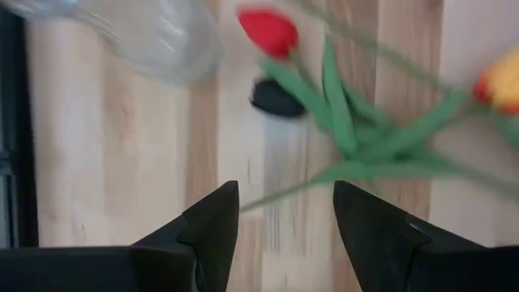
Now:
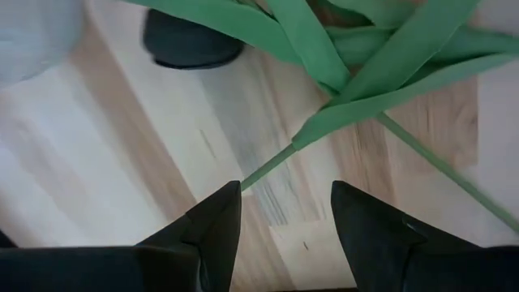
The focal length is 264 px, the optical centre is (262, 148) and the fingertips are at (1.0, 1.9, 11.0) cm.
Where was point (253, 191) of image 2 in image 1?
[264, 214]
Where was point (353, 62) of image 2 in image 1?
[364, 142]
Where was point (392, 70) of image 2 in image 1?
[388, 153]
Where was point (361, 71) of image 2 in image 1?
[368, 148]
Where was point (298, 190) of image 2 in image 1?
[298, 226]
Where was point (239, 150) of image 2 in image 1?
[268, 182]
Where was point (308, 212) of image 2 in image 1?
[299, 247]
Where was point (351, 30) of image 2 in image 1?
[365, 125]
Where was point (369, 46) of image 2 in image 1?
[373, 137]
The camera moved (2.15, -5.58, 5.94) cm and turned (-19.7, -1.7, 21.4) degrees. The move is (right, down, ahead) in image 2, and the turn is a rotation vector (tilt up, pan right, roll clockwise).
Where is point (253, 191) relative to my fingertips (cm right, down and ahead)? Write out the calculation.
Match in image 1: (264, 214)
Lens distortion: small
Corrected for the turn = (264, 214) rotated by (19.7, 1.7, -21.4) degrees = (278, 117)
Parallax in y = 117 − 191 = -74 px
Pixels from centre = 117 − 148 = -31 px
Depth = (focal length × move down − pixels from centre × move ahead) ÷ parallax = (264 × (-5.58) − (-31) × 5.94) ÷ (-74) = (-1473.12 − (-184.14)) ÷ (-74) = -1288.98 ÷ (-74) = 17.4 cm
Right of the camera = (x − centre x) × depth ÷ focal length = (253 − 262) × 17.4 ÷ 264 = -0.6 cm
Down from the camera = (y − centre y) × depth ÷ focal length = (191 − 148) × 17.4 ÷ 264 = 2.8 cm
Offset = (right, down, depth) − fingertips = (-0.6, 2.8, 17.4) − (1.0, 1.9, 11.0) = (-1.6, 0.9, 6.4) cm
Between the fingers? no
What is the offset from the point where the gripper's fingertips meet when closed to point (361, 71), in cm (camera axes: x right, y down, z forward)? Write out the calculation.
Match in image 1: (368, 148)
Lens distortion: small
Corrected for the turn = (368, 148) rotated by (19.7, 1.7, -21.4) degrees = (361, 9)
Parallax in y = 9 − 71 = -62 px
Pixels from centre = 9 − 148 = -139 px
Depth = (focal length × move down − pixels from centre × move ahead) ÷ parallax = (264 × (-5.58) − (-139) × 5.94) ÷ (-62) = (-1473.12 − (-825.66)) ÷ (-62) = -647.46 ÷ (-62) = 10.4 cm
Right of the camera = (x − centre x) × depth ÷ focal length = (361 − 262) × 10.4 ÷ 264 = 3.9 cm
Down from the camera = (y − centre y) × depth ÷ focal length = (71 − 148) × 10.4 ÷ 264 = -3.0 cm
Offset = (right, down, depth) − fingertips = (3.9, -3.0, 10.4) − (1.0, 1.9, 11.0) = (2.9, -4.9, -0.6) cm
Between the fingers? no
